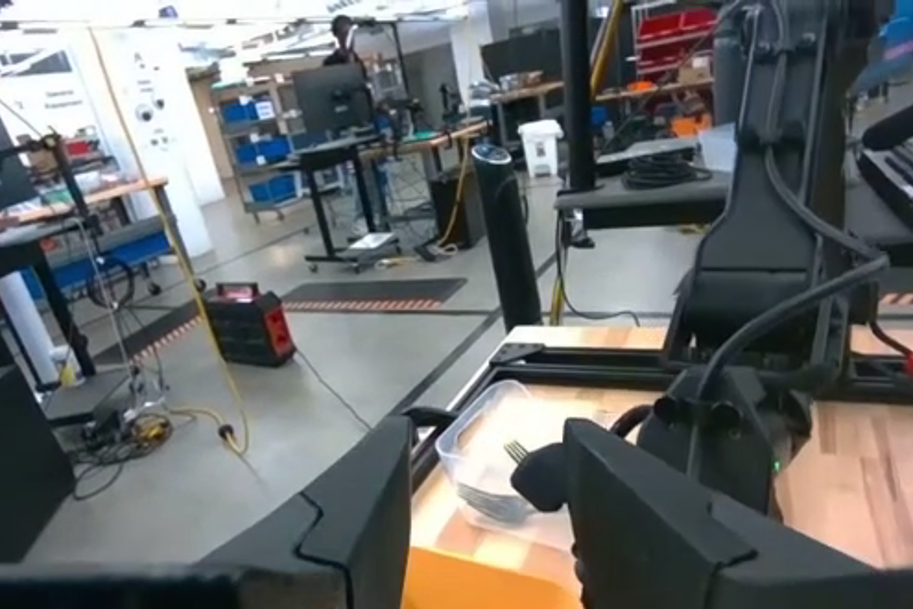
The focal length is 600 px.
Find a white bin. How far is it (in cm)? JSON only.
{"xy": [543, 131], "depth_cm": 583.8}
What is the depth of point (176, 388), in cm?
320.2
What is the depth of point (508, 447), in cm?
63.7
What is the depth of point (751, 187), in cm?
34.4
